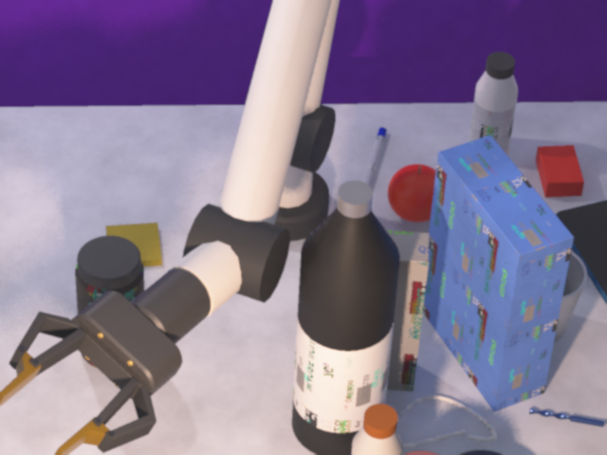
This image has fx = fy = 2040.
direct distance the point at 100,257–the box at 494,271 ... 0.37 meters
z offset the block at 560,171 from the box at 494,271 ... 0.31 meters
depth order the point at 386,173 vs the bottle at 343,322 - farther ... The point at 386,173
farther from viewpoint the point at 22,228 vs the point at 217,291 ... The point at 22,228
closer: the point at 123,190 or the point at 372,389 ... The point at 372,389
